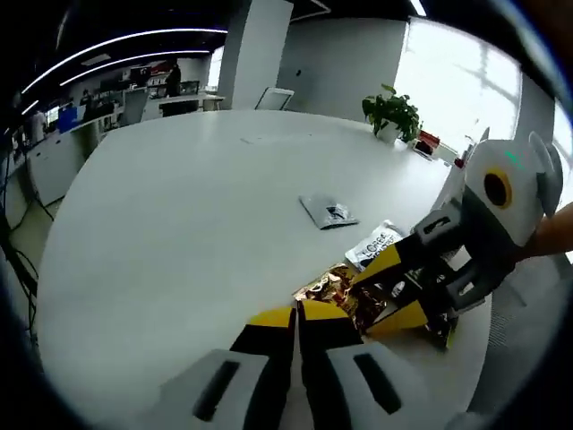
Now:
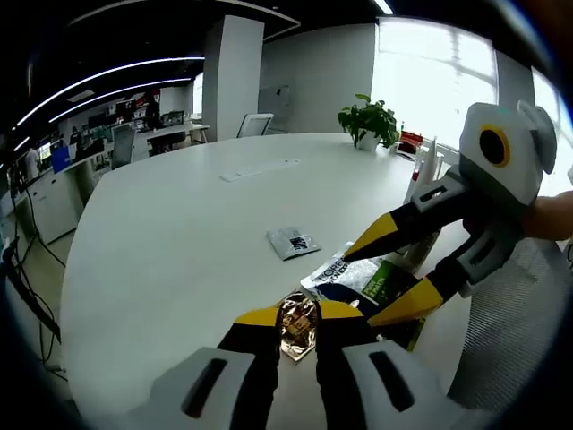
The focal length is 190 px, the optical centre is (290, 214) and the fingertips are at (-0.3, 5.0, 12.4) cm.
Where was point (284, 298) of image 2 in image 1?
[325, 272]
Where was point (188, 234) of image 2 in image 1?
[201, 190]
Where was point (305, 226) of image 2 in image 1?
[338, 197]
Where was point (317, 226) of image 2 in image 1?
[349, 199]
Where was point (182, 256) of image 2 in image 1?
[192, 214]
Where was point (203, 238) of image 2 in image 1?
[220, 196]
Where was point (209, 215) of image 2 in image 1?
[227, 173]
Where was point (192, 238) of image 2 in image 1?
[205, 195]
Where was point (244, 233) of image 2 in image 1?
[271, 194]
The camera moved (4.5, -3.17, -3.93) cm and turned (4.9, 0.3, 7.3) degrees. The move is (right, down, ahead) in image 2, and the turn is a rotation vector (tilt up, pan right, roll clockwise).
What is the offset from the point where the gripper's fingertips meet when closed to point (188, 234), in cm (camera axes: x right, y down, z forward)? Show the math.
In image 1: (201, 190)
Lens distortion: too large to triangulate
Estimated depth ≈ 27.8 cm
Right of the camera ≈ -16.8 cm
Down from the camera ≈ 3.2 cm
From the fingertips = (right, down, depth) - fingertips = (-16.8, 3.2, 27.8) - (-0.3, 5.0, 12.4) = (-16.5, -1.8, 15.4) cm
Between the fingers? no
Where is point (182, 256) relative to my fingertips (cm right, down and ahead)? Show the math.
In image 1: (192, 214)
Lens distortion: too large to triangulate
Estimated depth ≈ 23.5 cm
Right of the camera ≈ -15.5 cm
Down from the camera ≈ 6.0 cm
From the fingertips = (right, down, depth) - fingertips = (-15.5, 6.0, 23.5) - (-0.3, 5.0, 12.4) = (-15.2, 1.0, 11.1) cm
Between the fingers? no
